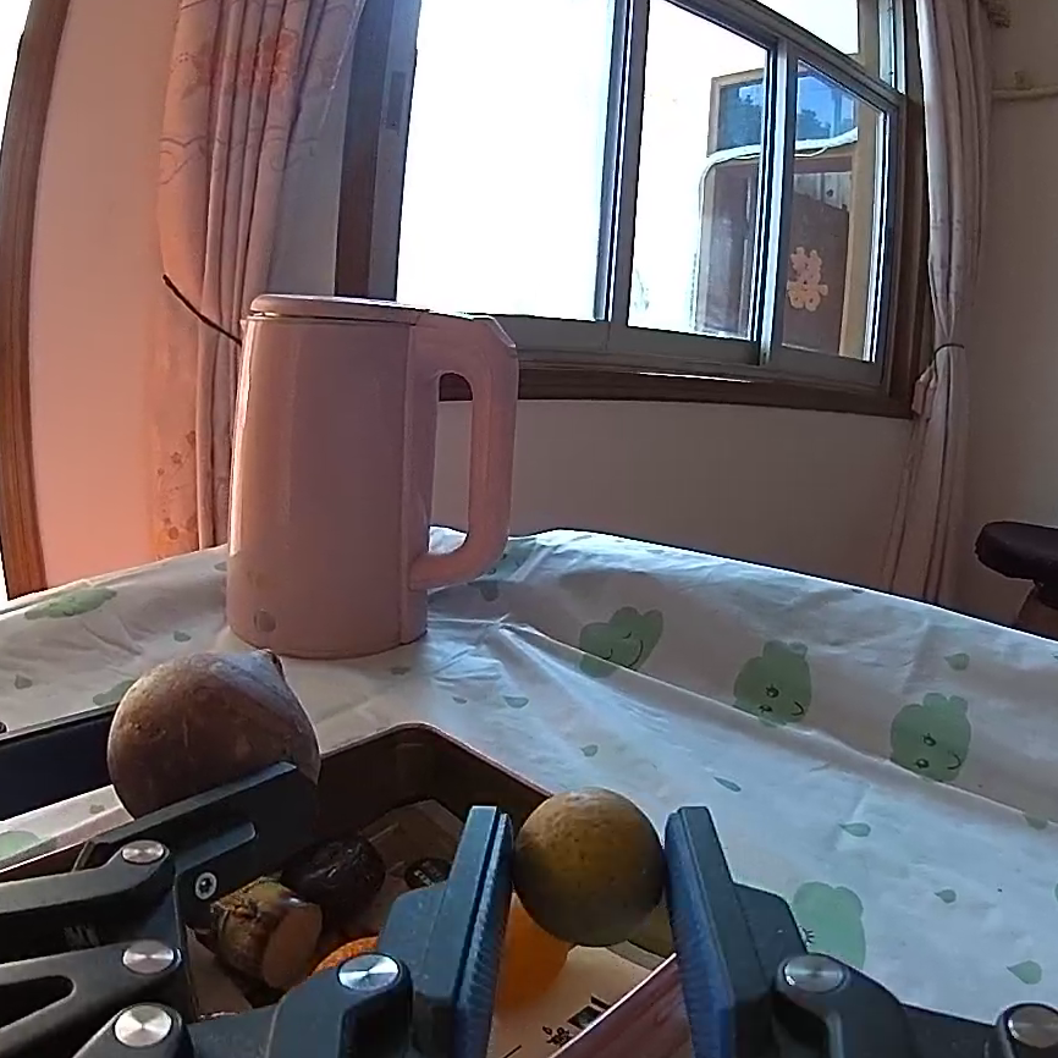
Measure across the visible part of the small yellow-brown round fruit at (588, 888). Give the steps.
Actual size ≈ 2.5 cm
Edges: (588, 789), (588, 944)
Apparent size = 944 - 789 = 155 px
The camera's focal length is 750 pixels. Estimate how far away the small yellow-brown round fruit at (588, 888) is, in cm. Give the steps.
Depth = focal length · actual size / apparent size = 750 · 2.5 / 155 = 12.1 cm
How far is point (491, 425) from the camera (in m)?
0.415
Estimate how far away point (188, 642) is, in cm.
43.6
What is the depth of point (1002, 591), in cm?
204.3
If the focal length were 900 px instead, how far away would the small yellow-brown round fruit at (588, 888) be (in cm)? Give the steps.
Depth = focal length · actual size / apparent size = 900 · 2.5 / 155 = 14.5 cm
